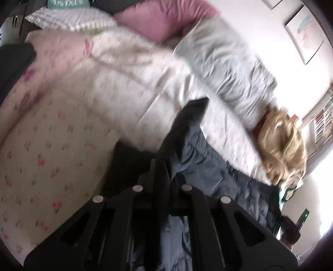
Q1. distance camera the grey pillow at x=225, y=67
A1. 55.9 cm.

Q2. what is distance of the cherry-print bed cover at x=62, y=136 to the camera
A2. 14.3 cm.

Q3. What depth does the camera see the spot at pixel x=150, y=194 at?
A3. 7.9 cm.

